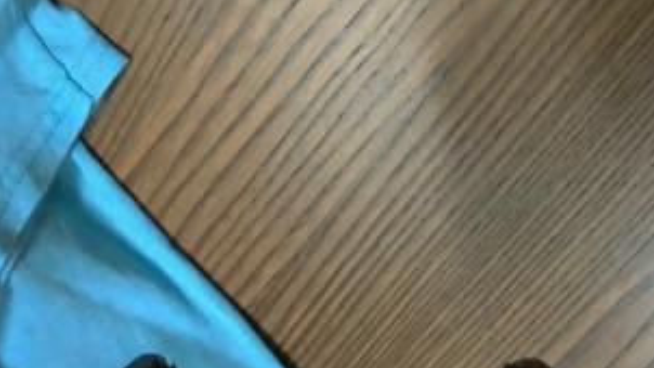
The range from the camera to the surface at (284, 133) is 25.0 centimeters.
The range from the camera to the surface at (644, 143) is 22.5 centimeters.
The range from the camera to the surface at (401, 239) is 25.3 centimeters.
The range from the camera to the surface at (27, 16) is 24.8 centimeters.
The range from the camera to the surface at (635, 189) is 23.0 centimeters.
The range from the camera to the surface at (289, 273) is 26.7 centimeters.
